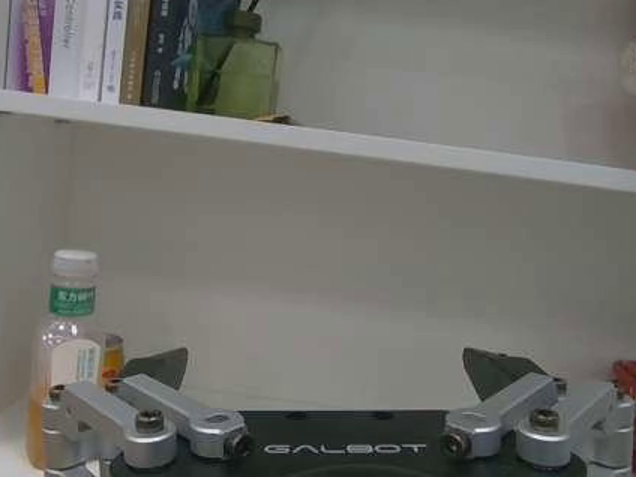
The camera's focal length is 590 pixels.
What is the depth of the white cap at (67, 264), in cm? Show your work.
Real size ≈ 4.0 cm
Edge pixels: (51, 264), (96, 264)
Size in the image = 96 - 51 = 45 px
Depth = focal length × real size / size in the image = 590 × 4.0 / 45 = 52.4 cm
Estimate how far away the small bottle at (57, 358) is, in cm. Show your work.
Real size ≈ 6.3 cm
Edge pixels: (33, 357), (101, 362)
Size in the image = √((101 - 33)² + (362 - 357)²) = 68 px
Depth = focal length × real size / size in the image = 590 × 6.3 / 68 = 54.7 cm
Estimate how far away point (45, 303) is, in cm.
73.1
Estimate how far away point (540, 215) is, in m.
0.75
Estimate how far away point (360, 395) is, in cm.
78.2
